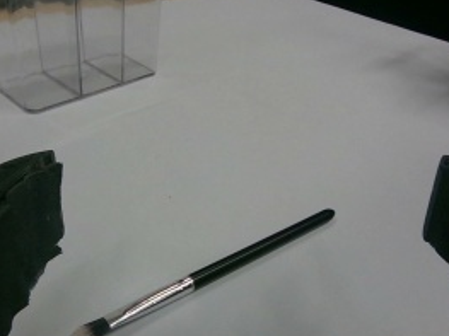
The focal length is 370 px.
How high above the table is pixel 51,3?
2.9 in

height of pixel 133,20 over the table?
2.1 in

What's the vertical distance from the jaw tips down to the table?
3.3 in

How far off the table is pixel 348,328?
0.0 in

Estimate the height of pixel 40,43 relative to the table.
1.9 in

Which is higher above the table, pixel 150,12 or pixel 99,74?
Pixel 150,12

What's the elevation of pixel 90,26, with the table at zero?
2.2 in

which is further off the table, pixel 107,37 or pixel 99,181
Pixel 107,37

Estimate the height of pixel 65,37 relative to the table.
2.0 in

